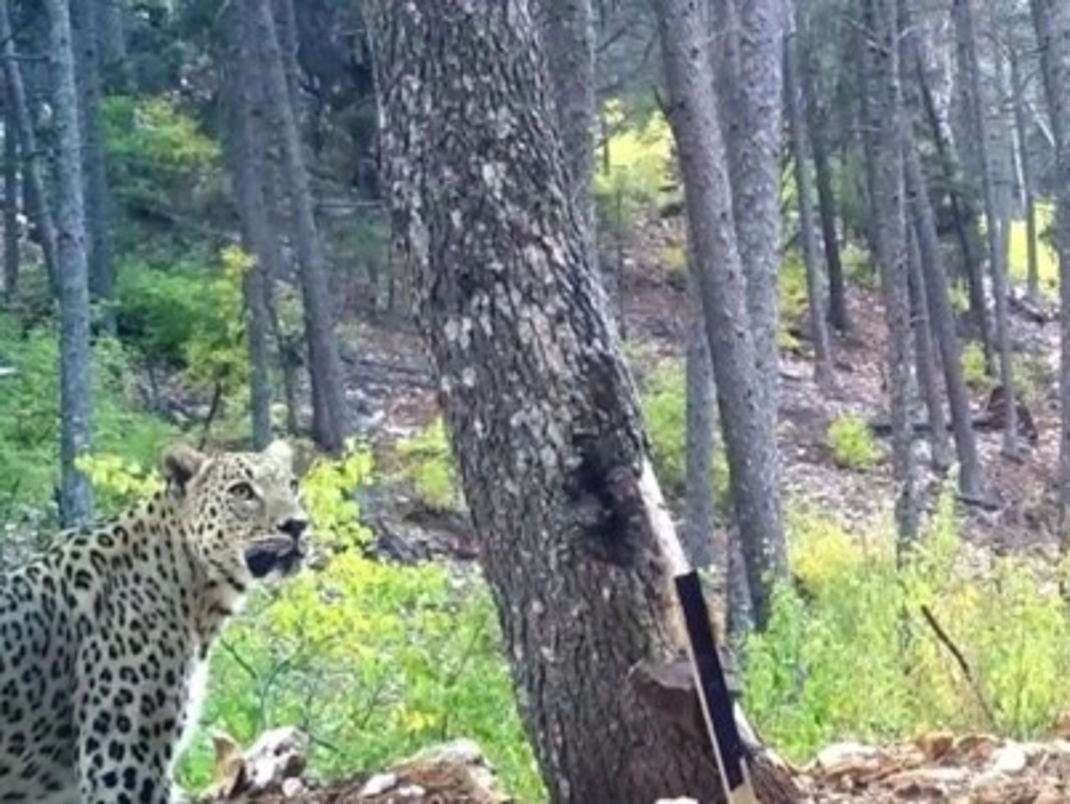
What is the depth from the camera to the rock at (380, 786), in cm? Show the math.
Opposite edges: (357, 796), (397, 775)
True span across the view ≈ 16.1 cm
Apparent span = √((397 − 357)² + (796 − 775)²) = 45 px
Focal length ≈ 2080 px
Distance from the camera = focal length × true span / apparent span = 2080 × 16.1 / 45 = 744.2 cm
